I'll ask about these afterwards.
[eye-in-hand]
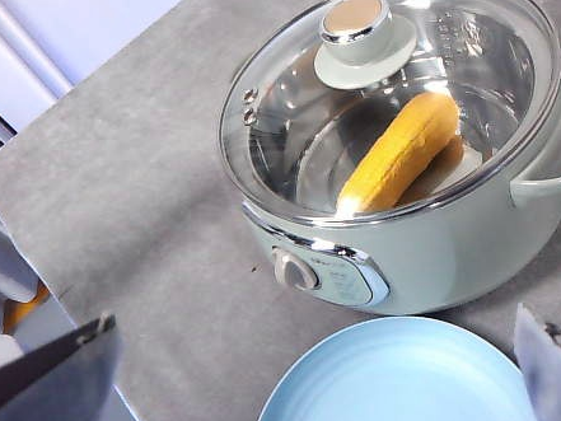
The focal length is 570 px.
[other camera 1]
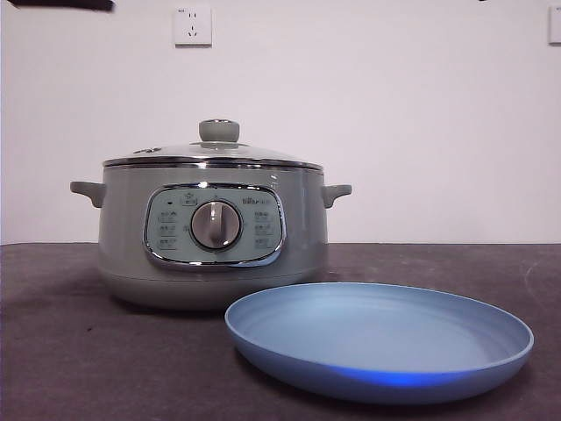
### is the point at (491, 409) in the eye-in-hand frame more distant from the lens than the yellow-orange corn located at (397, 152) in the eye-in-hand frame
No

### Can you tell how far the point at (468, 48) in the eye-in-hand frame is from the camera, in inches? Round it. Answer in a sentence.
The camera depth at the point at (468, 48) in the eye-in-hand frame is 17 inches.

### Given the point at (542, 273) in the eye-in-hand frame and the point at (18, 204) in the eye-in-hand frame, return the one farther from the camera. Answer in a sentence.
Of the point at (542, 273) in the eye-in-hand frame and the point at (18, 204) in the eye-in-hand frame, the more distant from the viewpoint is the point at (18, 204) in the eye-in-hand frame.

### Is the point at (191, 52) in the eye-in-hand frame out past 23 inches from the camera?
Yes

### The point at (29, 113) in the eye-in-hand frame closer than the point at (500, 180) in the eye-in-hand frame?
No

